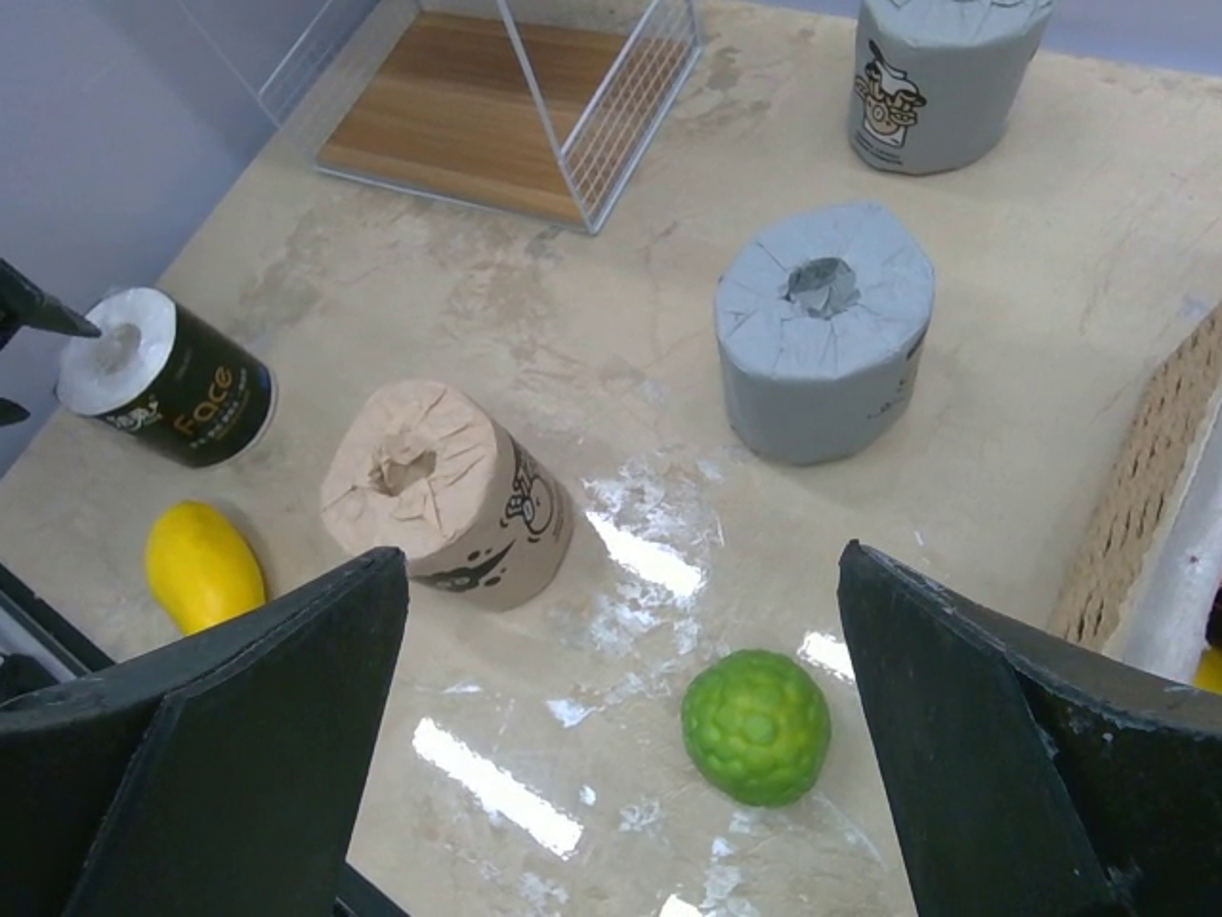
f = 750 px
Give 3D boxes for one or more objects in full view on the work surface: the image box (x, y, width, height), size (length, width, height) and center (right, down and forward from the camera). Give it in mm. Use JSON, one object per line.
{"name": "gray toilet paper roll", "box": [714, 203, 222, 261], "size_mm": [105, 103, 114], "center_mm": [120, -60, 423]}

